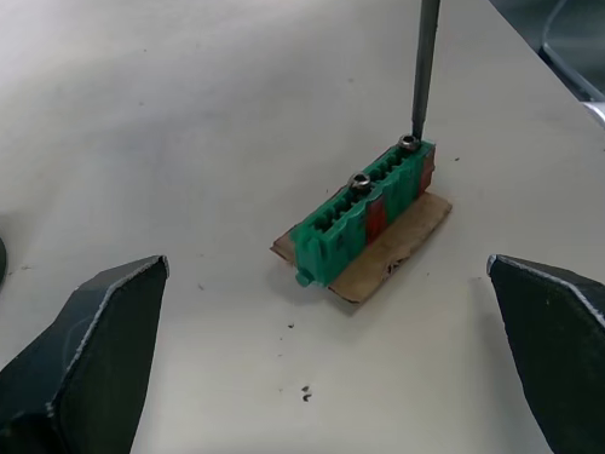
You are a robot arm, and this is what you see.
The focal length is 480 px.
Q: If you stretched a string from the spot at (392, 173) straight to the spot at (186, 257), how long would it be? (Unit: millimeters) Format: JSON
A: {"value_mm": 60}
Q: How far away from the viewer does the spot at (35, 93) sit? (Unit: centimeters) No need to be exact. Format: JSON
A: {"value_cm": 20}
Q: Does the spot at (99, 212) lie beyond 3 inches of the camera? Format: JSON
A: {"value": true}
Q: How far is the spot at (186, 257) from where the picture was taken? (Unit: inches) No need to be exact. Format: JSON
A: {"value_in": 5}
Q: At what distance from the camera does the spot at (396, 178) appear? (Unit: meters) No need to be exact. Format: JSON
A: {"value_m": 0.12}
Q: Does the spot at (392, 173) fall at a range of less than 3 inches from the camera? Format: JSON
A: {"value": false}
